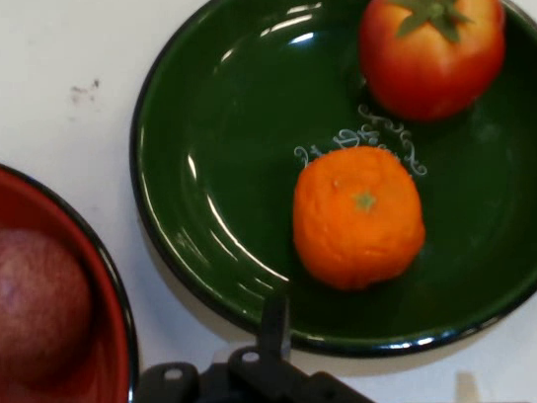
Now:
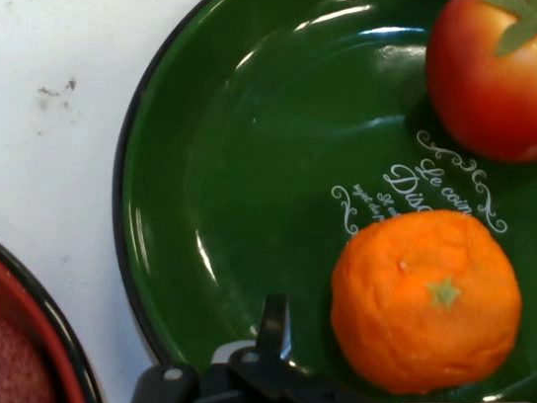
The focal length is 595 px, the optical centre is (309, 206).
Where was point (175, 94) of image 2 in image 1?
[173, 83]
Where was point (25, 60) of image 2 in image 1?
[59, 67]
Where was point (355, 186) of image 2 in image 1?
[312, 146]
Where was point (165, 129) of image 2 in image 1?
[167, 108]
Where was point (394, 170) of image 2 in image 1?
[341, 133]
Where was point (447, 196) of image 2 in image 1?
hidden
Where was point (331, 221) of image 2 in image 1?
[294, 172]
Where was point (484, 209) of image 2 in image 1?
[409, 159]
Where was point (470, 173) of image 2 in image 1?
[399, 133]
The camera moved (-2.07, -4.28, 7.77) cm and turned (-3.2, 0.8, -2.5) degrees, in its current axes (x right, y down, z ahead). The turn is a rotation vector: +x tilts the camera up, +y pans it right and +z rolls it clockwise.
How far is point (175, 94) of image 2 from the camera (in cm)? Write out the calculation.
Same point in image 1: (173, 83)
Lens distortion: small
With the camera's turn undone = (173, 83) rotated by (3.2, -0.8, 2.5) degrees = (169, 41)
Parallax in y = 41 - 94 = -53 px
Pixels from centre = 41 - 206 = -165 px
Depth = (focal length × move down - pixels from centre × move ahead) / parallax = (595 × (-4.28) - (-165) × 7.77) / (-53) = (-2546.6 - (-1282.05)) / (-53) = -1264.55 / (-53) = 23.9 cm
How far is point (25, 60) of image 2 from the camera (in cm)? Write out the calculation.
Same point in image 1: (59, 67)
Lens distortion: small
With the camera's turn undone = (59, 67) rotated by (3.2, -0.8, 2.5) degrees = (52, 19)
Parallax in y = 19 - 60 = -41 px
Pixels from centre = 19 - 206 = -187 px
Depth = (focal length × move down - pixels from centre × move ahead) / parallax = (595 × (-4.28) - (-187) × 7.77) / (-41) = (-2546.6 - (-1452.99)) / (-41) = -1093.61 / (-41) = 26.7 cm
